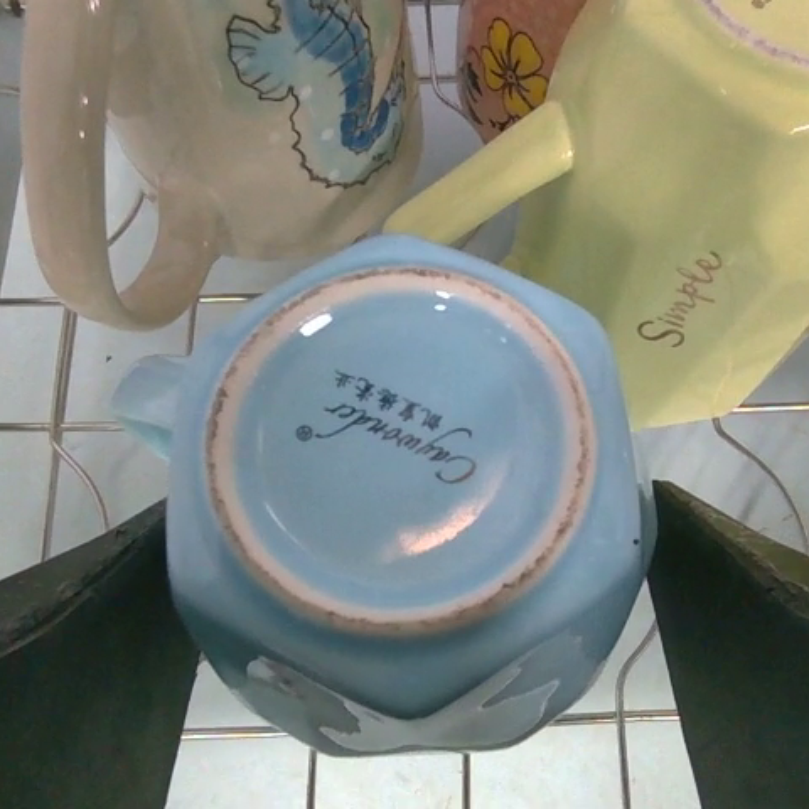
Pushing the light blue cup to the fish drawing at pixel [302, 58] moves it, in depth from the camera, farther
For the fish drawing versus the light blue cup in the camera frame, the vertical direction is up.
